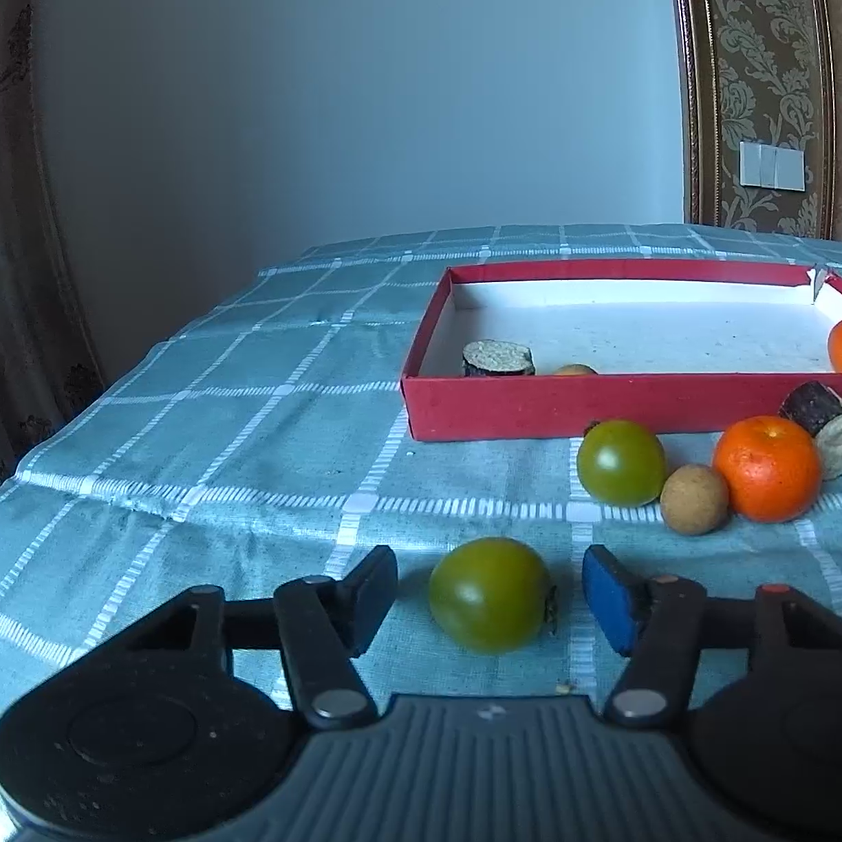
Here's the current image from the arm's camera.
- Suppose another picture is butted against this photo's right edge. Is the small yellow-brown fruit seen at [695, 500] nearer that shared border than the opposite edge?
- Yes.
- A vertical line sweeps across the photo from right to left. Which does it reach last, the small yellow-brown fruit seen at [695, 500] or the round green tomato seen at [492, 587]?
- The round green tomato.
